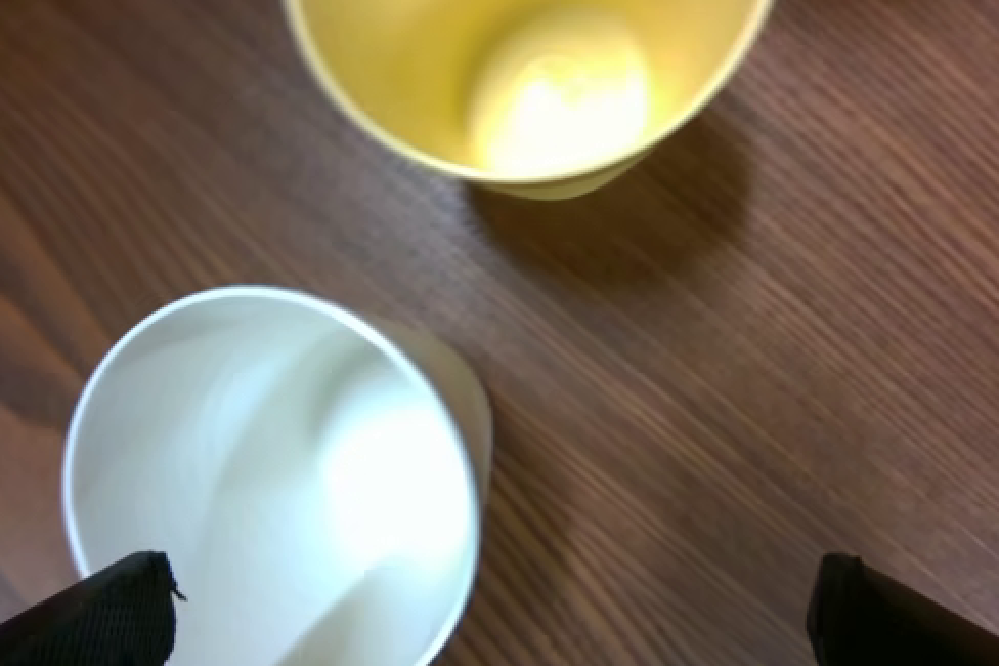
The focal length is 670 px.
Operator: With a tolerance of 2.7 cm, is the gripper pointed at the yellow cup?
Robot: No
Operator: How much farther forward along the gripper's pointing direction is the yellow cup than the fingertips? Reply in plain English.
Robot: Along the tool axis, the yellow cup sits beyond the tool tip by 13.0 cm.
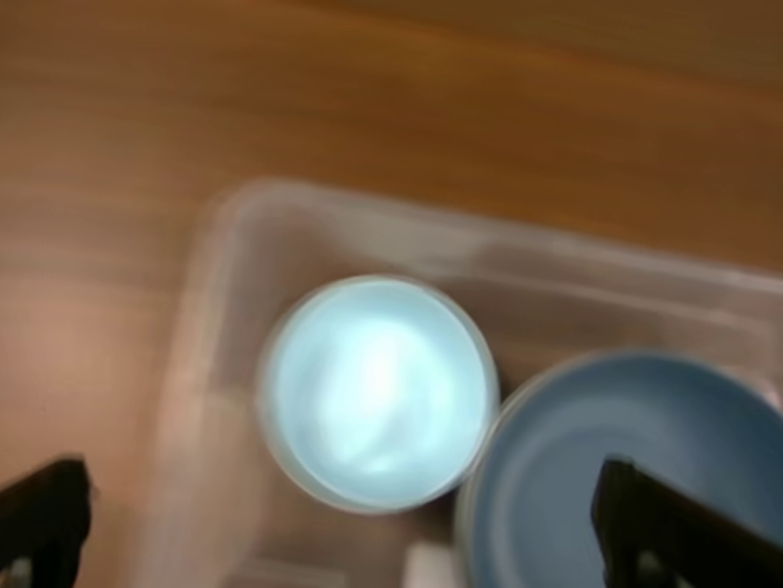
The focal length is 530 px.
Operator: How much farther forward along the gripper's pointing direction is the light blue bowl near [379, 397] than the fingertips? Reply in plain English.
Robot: Along the tool axis, the light blue bowl near [379, 397] sits beyond the tool tip by 19.0 cm.
